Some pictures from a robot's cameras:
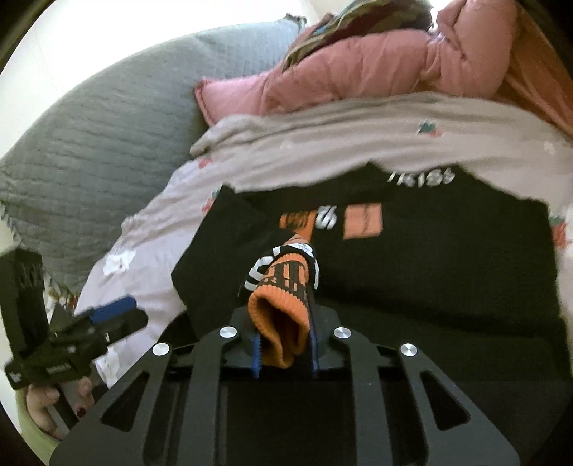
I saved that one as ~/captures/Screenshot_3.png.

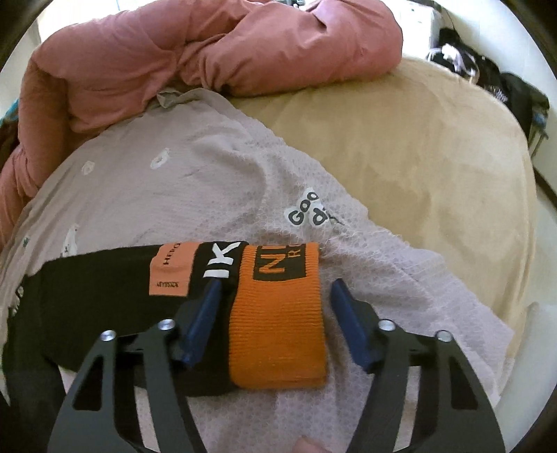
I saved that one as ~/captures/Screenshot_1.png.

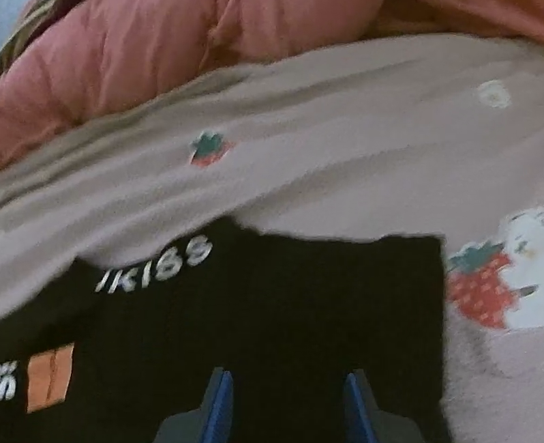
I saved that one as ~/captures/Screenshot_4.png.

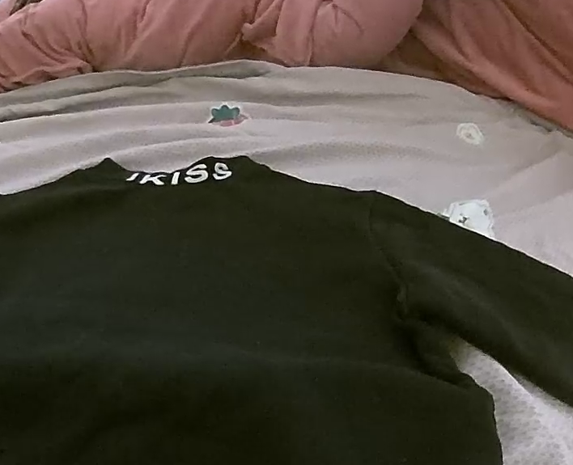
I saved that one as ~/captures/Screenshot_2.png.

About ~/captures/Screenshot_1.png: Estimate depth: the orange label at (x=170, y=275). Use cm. 13.6 centimeters
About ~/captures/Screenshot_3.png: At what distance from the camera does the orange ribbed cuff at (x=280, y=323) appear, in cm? 9.3 centimeters
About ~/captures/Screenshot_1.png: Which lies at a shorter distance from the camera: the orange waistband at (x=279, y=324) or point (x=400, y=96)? the orange waistband at (x=279, y=324)
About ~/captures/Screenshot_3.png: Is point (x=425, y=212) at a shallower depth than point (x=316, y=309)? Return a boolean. false
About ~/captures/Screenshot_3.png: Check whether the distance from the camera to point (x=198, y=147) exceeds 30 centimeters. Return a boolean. true
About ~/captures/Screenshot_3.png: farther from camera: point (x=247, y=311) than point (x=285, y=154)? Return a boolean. false
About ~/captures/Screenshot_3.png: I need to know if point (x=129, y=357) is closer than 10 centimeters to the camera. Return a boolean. false
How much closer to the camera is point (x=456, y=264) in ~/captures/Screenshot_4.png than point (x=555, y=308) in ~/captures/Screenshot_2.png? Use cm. 7.4 centimeters
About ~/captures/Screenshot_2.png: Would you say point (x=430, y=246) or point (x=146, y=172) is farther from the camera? point (x=146, y=172)
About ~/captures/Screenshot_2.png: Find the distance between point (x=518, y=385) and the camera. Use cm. 23.1 centimeters
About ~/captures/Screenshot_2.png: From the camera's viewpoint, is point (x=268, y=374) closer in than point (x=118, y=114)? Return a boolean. true
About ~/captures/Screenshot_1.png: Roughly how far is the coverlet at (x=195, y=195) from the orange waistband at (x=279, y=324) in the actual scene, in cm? 14.6 centimeters
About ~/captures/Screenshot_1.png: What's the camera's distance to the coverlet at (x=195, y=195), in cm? 19.2 centimeters
